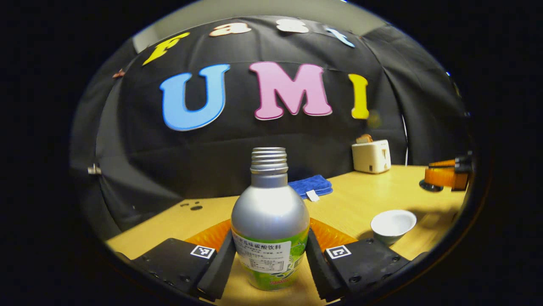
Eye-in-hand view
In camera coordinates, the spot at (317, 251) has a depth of 7 cm.
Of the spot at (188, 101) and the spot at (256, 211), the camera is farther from the spot at (188, 101).
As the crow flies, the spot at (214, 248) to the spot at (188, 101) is 61 cm.
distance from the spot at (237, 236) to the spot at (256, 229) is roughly 2 cm
